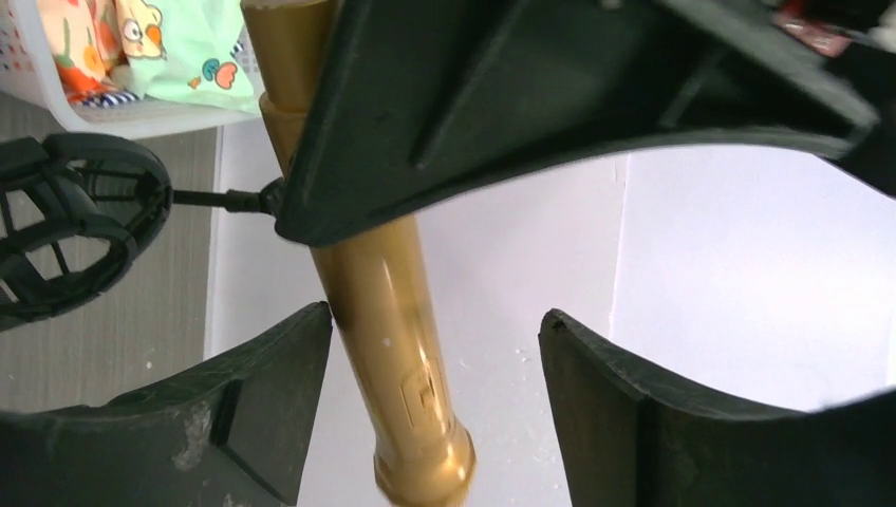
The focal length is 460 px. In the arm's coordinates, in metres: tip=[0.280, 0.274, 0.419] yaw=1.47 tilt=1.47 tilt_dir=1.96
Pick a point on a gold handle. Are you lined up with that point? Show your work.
Gold handle: at (390, 349)
Spot straight below the gripper: (428, 314)
Offset right in the picture ≈ -0.010 m
Offset up in the picture ≈ -0.008 m
Picture right, in the arm's axes = (cos(yaw), sin(yaw)) = (cos(1.47), sin(1.47)) = (0.101, 0.995)
Picture up, in the arm's axes = (-sin(yaw), cos(yaw)) = (-0.995, 0.101)
Move = offset right × picture right + offset up × picture up = -0.010 × (0.101, 0.995) + (-0.008) × (-0.995, 0.101) = (0.007, -0.011) m
Target = tip + move = (0.280, 0.274) + (0.007, -0.011) = (0.287, 0.263) m
Length of the move = √(0.007² + (-0.011)²) = 0.013 m
Lined up (within 0.02 m)? 0.013 < 0.02, so yes
